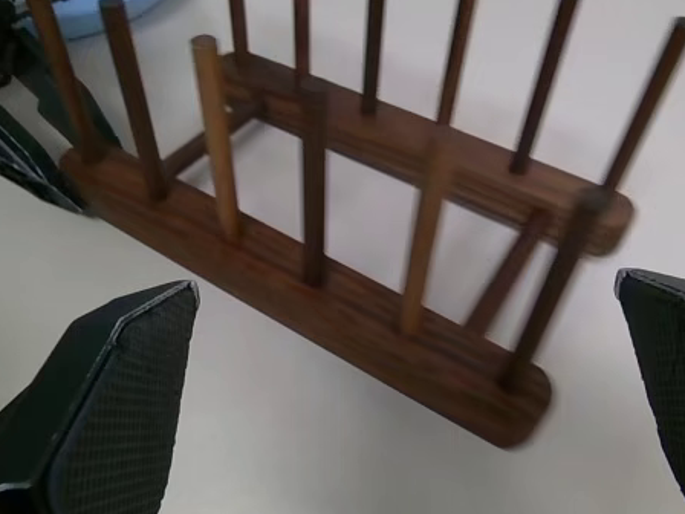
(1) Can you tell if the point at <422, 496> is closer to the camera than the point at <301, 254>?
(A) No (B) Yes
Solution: (B)
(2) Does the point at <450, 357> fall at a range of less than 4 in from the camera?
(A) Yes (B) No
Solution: (B)
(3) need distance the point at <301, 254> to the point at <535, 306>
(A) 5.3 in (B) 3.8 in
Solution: (B)
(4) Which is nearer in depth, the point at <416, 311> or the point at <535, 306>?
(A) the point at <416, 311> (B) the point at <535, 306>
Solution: (B)
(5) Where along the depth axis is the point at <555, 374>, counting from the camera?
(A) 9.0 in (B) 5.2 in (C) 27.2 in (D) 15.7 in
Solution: (A)
